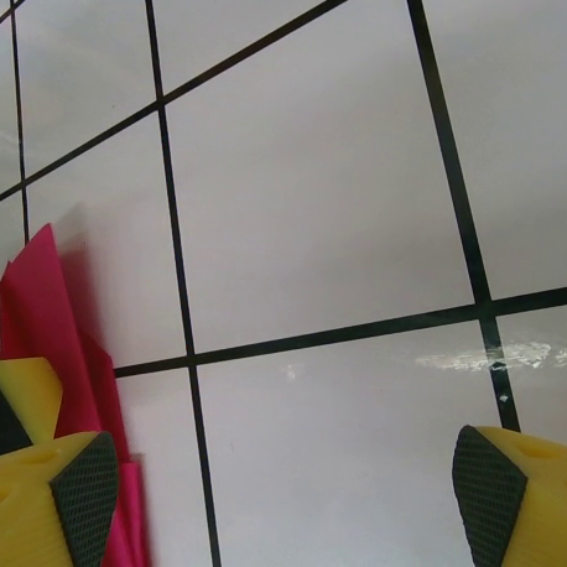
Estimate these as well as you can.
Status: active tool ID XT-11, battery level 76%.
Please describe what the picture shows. The picture shows a bright pink, folded, pointed object at the left on a shiny pale surface with dark grid lines, with yellow gripper fingers bearing dark pads at the lower edges.
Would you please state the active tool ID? The active tool ID is XT-11.
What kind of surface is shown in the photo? A glossy, pale surface with dark grid lines
Current distance from fingertips to the point located at (40, 307)? Distance from the claw tips to the point located at (40, 307) is estimated at 16.0 cm.
